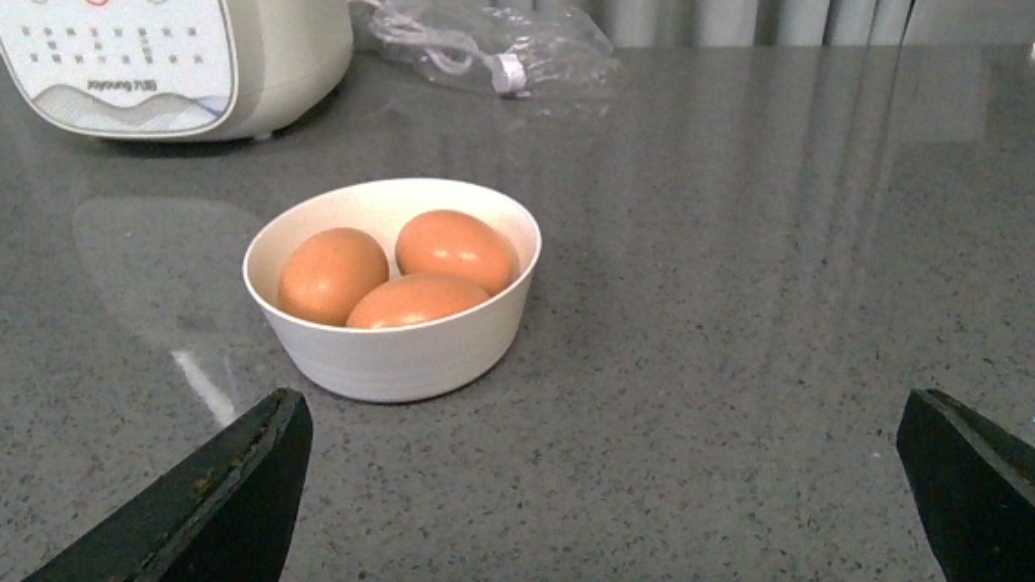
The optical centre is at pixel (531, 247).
From the gripper camera's point of view, where exactly is the top egg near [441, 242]? Please answer with x, y, z in millimetres using the axes x right, y down, z forward.
-38, -2, 302
